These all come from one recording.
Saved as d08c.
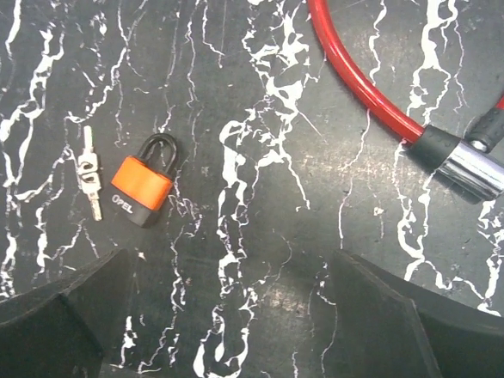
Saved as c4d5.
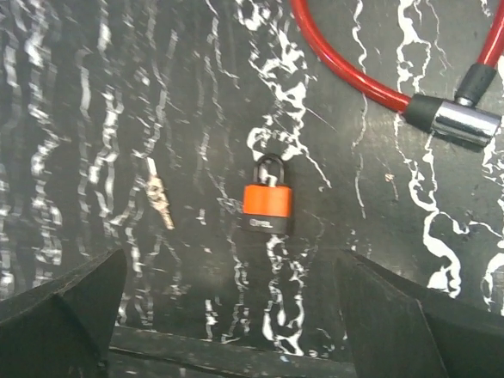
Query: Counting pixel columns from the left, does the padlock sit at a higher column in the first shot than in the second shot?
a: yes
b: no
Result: b
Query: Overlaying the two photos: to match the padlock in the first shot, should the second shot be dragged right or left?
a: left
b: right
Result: a
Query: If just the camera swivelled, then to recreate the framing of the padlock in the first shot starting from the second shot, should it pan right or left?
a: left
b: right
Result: b
